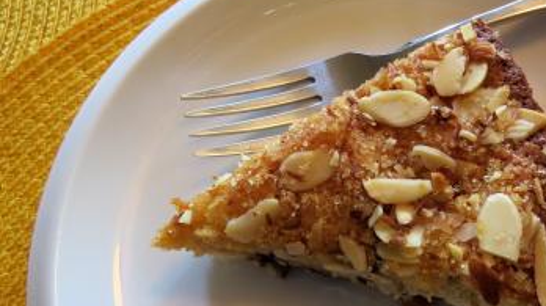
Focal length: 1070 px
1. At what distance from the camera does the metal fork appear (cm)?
33 cm
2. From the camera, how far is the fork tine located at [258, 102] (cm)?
33 cm
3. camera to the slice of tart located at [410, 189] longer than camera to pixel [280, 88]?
no
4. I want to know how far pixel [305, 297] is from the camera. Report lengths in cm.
30 cm
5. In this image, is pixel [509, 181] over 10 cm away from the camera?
yes
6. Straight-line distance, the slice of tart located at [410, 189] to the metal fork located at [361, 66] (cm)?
6 cm
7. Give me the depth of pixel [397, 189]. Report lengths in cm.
28 cm
